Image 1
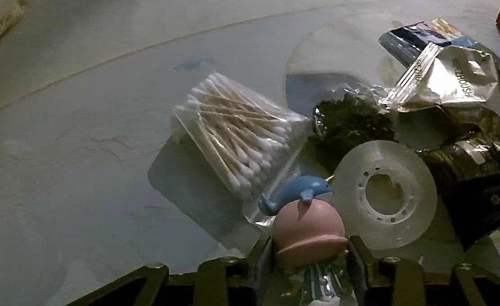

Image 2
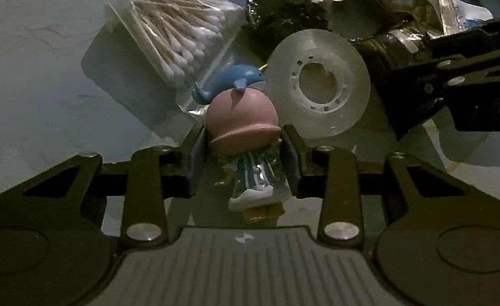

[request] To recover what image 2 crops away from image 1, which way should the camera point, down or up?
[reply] up
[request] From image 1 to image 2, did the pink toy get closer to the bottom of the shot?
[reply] no
